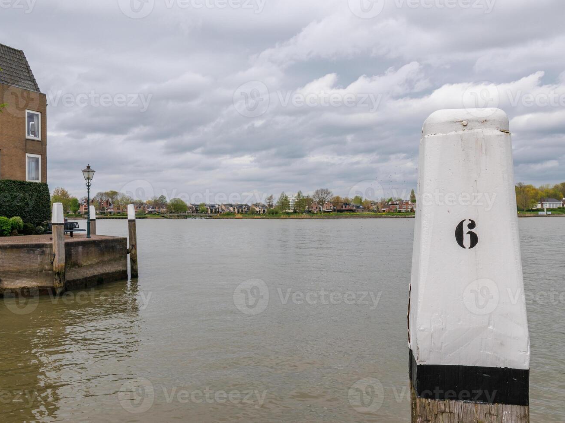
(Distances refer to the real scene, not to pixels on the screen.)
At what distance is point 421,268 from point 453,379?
0.56 metres

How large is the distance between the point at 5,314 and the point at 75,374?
7421 millimetres

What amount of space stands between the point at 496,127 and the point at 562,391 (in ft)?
28.3

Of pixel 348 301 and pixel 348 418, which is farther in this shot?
pixel 348 301

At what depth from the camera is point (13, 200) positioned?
25320mm

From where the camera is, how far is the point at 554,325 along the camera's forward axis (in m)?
13.4

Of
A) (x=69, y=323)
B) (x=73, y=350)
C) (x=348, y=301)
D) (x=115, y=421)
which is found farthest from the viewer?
(x=348, y=301)

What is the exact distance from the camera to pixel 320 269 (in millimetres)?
27618

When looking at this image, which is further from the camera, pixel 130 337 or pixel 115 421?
pixel 130 337

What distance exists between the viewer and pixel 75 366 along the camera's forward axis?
9.62m

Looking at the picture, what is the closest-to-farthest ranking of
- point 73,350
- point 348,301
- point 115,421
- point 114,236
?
point 115,421
point 73,350
point 348,301
point 114,236

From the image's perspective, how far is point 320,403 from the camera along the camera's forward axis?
7.74 meters

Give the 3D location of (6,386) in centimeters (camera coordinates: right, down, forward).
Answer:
(-539, 342, 836)

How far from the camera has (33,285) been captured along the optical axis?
16670mm

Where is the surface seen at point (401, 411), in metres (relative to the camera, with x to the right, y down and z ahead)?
(2.04, 3.45, 7.37)

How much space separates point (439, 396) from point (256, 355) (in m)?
9.10

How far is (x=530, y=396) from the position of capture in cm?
841

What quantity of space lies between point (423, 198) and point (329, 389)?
738 cm

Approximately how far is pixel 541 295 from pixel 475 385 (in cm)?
1906

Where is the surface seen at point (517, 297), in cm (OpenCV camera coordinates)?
(100, 37, 183)

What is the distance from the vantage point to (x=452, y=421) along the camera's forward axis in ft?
6.47

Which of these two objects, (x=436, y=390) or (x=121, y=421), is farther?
(x=121, y=421)

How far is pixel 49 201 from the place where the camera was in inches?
1100
